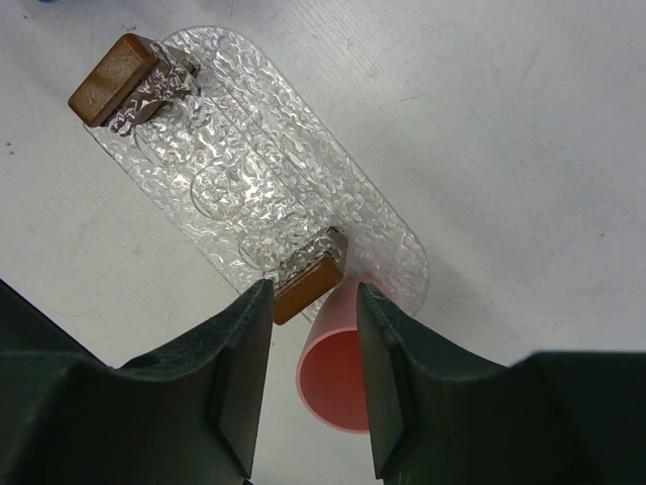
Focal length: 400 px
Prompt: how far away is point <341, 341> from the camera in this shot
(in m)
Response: Looks like 0.32 m.

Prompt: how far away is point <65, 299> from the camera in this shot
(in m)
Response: Looks like 0.38 m.

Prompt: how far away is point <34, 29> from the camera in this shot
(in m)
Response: Looks like 0.30 m.

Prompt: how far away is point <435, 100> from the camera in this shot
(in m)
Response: Looks like 0.29 m.

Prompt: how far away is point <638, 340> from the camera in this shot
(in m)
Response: Looks like 0.33 m.

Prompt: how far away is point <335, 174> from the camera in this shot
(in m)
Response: Looks like 0.31 m.

